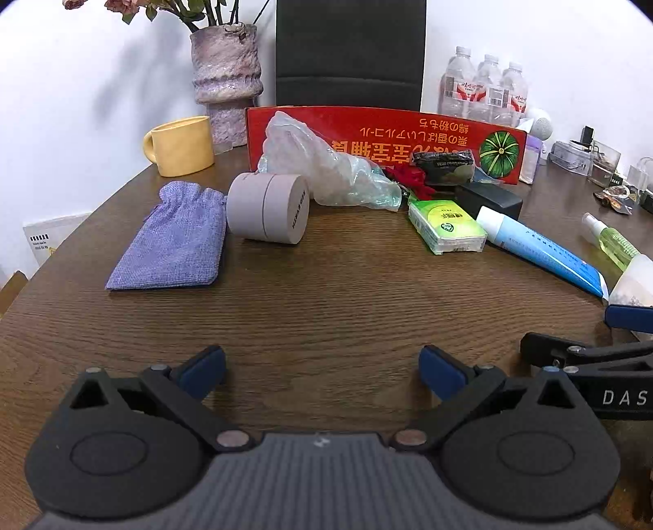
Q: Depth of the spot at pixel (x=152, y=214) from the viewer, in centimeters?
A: Depth: 25.2 centimeters.
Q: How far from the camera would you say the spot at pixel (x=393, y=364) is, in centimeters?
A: I'd estimate 15.2 centimeters.
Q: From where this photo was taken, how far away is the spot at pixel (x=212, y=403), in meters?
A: It's roughly 0.132 meters from the lens.
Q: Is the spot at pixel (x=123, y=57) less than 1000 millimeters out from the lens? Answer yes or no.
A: yes
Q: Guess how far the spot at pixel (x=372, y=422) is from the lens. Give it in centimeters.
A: Its depth is about 12.6 centimeters.
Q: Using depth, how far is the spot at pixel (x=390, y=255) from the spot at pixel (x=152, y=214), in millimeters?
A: Around 218 millimeters, point to point.
